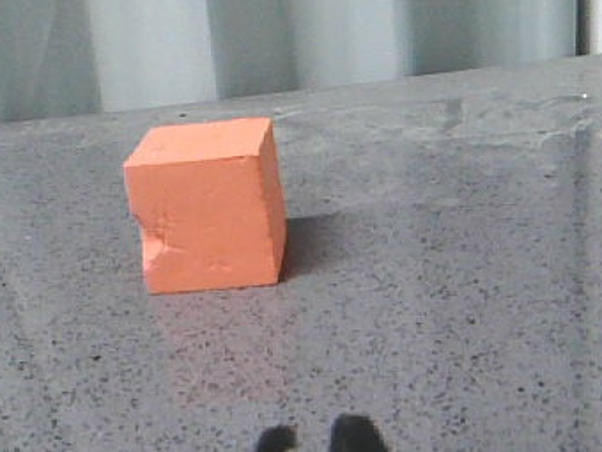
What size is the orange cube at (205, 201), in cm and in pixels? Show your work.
True span ≈ 7.8 cm
Endpoints: (198, 124), (213, 288)
Apparent span = √((213 − 198)² + (288 − 124)²) = 165 px
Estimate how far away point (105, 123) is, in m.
0.693
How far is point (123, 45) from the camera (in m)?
0.715
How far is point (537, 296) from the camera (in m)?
0.352
